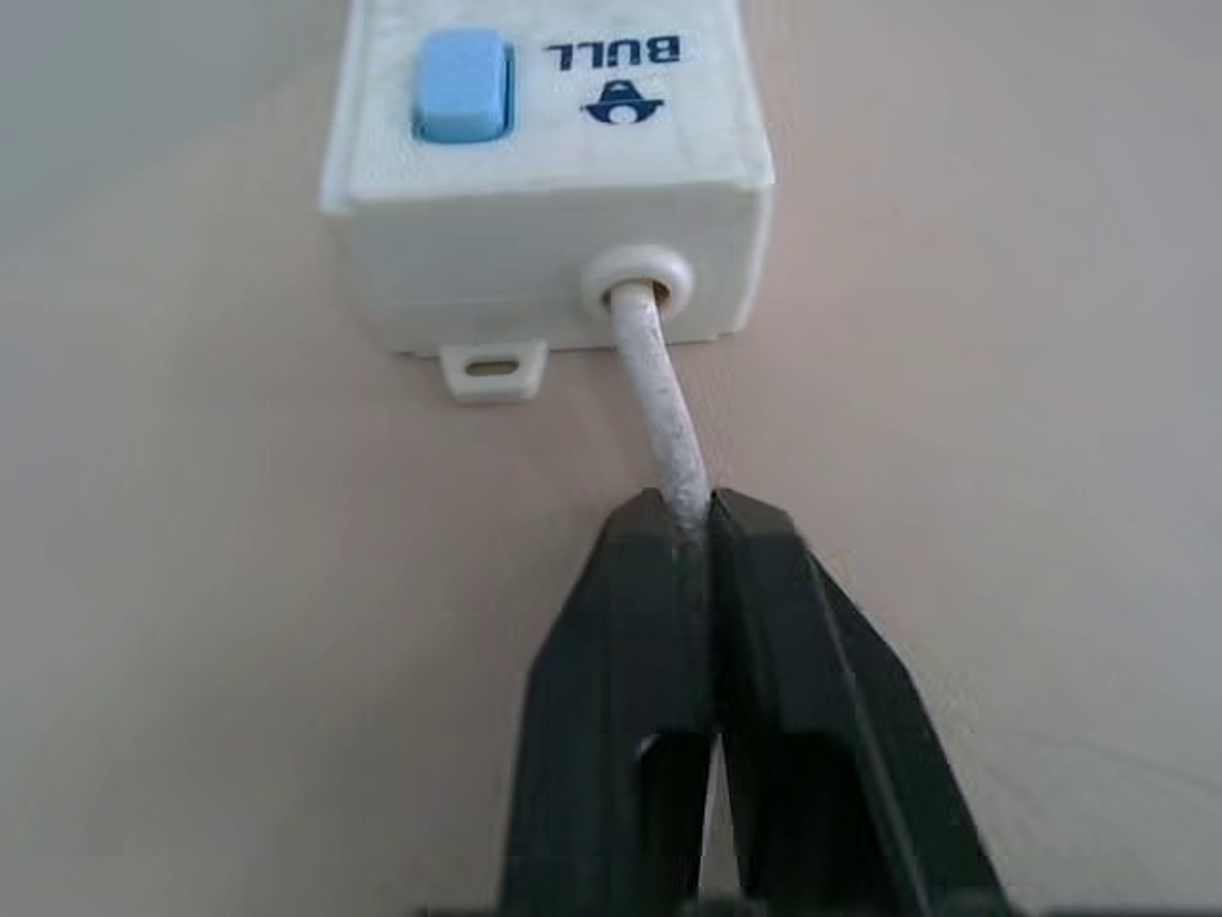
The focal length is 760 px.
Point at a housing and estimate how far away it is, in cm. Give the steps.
Pixel: (545, 172)
Edges: (321, 199), (772, 199)
Size in the image = 772 - 321 = 451 px
Real size: about 5.8 cm
Depth = focal length * real size / size in the image = 760 * 5.8 / 451 = 9.8 cm
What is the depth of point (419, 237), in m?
0.100
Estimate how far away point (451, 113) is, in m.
0.094
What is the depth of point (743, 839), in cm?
7.1
